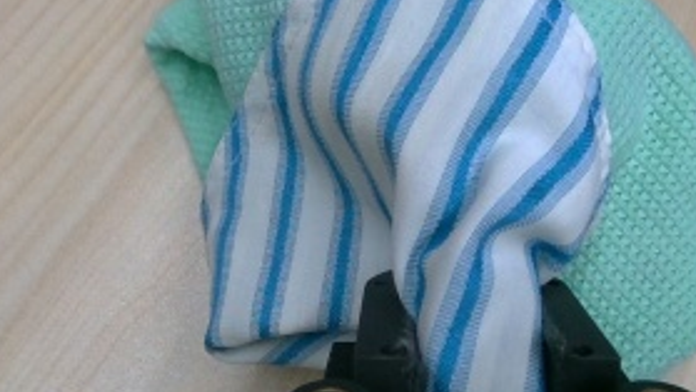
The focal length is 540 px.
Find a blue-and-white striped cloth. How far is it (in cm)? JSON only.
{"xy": [412, 161], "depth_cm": 8.3}
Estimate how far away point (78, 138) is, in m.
0.143
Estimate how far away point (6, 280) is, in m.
0.133
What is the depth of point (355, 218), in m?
0.100
